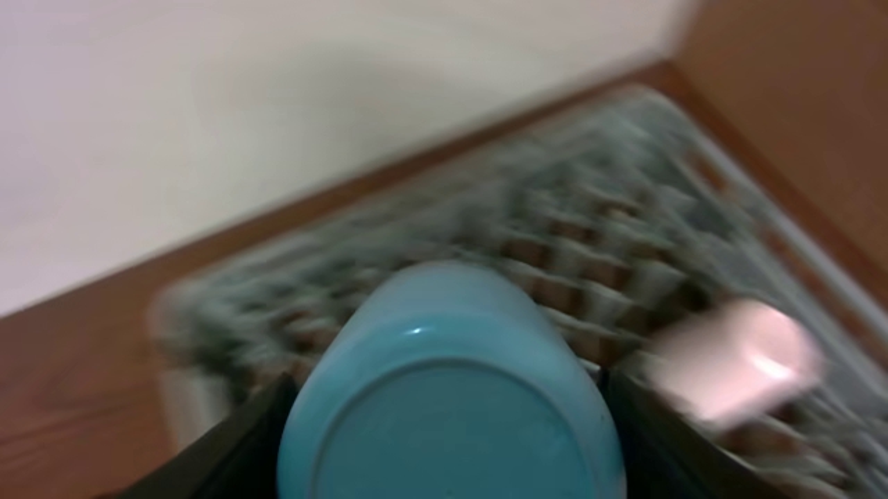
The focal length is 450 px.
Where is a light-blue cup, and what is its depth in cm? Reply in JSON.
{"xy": [448, 409], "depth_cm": 7.4}
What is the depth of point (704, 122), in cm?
53.0
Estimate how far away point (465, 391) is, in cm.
7.4
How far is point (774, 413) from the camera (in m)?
0.379
